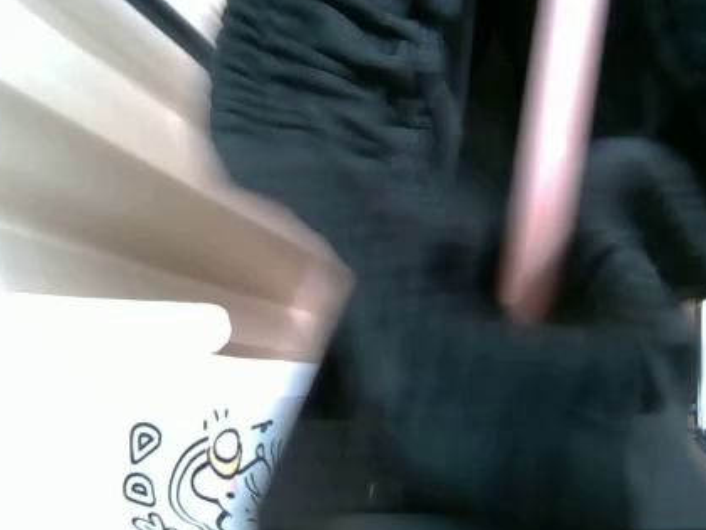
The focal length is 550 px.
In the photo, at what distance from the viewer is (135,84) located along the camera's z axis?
68.7 centimetres

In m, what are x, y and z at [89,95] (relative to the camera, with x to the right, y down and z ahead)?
(-0.257, -0.168, 0.571)

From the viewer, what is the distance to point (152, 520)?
45.5 cm

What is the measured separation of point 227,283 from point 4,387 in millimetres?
475

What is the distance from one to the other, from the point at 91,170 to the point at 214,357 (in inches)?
9.16

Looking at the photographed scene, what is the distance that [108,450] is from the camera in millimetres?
452

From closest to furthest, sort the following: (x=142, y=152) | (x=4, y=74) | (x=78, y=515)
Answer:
(x=78, y=515), (x=4, y=74), (x=142, y=152)

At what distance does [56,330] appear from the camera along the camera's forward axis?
474 mm

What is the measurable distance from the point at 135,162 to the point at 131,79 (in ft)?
0.440

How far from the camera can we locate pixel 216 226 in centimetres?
76.3

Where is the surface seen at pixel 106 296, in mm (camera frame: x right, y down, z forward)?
(-280, 37, 661)

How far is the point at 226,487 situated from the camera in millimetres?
560

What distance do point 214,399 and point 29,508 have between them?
215 mm

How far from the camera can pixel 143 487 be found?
46.9 cm

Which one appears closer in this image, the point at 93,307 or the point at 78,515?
the point at 78,515

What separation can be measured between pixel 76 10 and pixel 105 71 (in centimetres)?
6.8

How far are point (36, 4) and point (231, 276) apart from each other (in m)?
0.425

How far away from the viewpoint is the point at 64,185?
23.13 inches

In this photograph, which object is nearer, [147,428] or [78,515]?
[78,515]

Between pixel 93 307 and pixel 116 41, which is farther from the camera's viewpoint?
pixel 116 41

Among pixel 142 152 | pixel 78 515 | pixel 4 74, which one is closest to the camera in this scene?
pixel 78 515

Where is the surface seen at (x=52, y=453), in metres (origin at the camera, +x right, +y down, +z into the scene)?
(-0.213, 0.135, 0.412)

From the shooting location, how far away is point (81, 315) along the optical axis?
0.499 metres
